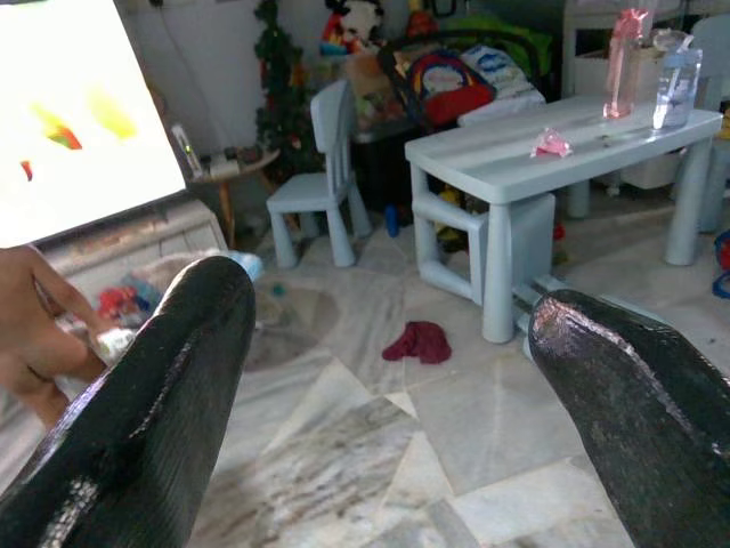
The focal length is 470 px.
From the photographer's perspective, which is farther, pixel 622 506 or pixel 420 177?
pixel 420 177

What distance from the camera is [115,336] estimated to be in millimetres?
1087

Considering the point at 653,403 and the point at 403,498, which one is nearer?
the point at 653,403

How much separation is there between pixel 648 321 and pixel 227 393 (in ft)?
0.249

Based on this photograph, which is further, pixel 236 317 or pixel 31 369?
pixel 31 369

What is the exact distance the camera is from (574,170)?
1.090 metres

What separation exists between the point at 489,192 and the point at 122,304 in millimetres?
1099

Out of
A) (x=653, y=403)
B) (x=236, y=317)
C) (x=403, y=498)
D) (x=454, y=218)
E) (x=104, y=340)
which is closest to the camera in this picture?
(x=653, y=403)

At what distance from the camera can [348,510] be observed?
0.935 meters

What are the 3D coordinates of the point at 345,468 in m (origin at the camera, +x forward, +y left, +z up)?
(1.016, 0.054, -0.433)

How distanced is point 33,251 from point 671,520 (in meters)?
1.228

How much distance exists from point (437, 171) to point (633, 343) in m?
1.212

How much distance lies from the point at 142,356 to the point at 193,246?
5.645 ft

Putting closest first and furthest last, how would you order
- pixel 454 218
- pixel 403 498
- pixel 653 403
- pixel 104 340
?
pixel 653 403, pixel 403 498, pixel 104 340, pixel 454 218

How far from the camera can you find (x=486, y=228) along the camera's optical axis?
1194 millimetres

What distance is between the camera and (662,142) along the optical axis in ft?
3.805

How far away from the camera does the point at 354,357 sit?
51.20 inches

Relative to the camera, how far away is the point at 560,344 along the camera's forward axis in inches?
3.56

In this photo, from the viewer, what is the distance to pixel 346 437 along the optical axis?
3.544 ft

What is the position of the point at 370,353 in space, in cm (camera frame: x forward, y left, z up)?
(130.7, -0.2, -23.0)

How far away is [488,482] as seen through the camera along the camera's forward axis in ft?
3.061

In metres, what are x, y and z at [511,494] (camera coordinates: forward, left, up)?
(0.903, -0.278, -0.438)

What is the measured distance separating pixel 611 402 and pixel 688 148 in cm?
148.5
